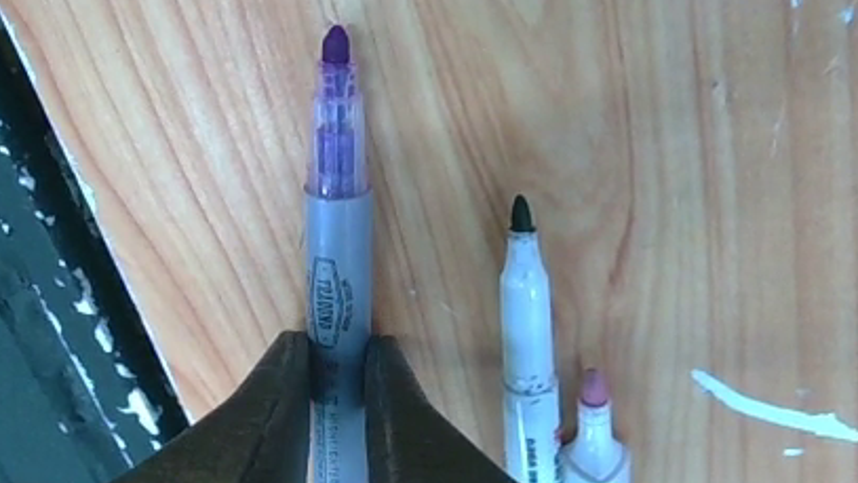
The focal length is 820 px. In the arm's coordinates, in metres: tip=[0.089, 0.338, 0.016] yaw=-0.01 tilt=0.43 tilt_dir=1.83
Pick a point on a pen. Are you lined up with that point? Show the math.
Pen: pixel (336, 167)
Spot straight below the gripper: (340, 359)
Error right in the image ~ 0.000 m
Error up in the image ~ 0.037 m
Image right, in the arm's axes = (cos(yaw), sin(yaw)) = (cos(-0.01), sin(-0.01)) = (1.000, -0.010)
Image up, in the arm's axes = (-sin(yaw), cos(yaw)) = (0.010, 1.000)
Move = error right * image right + error up * image up = 0.000 * (1.000, -0.010) + 0.037 * (0.010, 1.000) = (0.000, 0.037) m
Target = tip + move = (0.089, 0.338) + (0.000, 0.037) = (0.089, 0.375) m
Length of the move = sqrt(0.000**2 + 0.037**2) = 0.037 m
Lined up (within 0.02 m)? 0.037 >= 0.02, so no
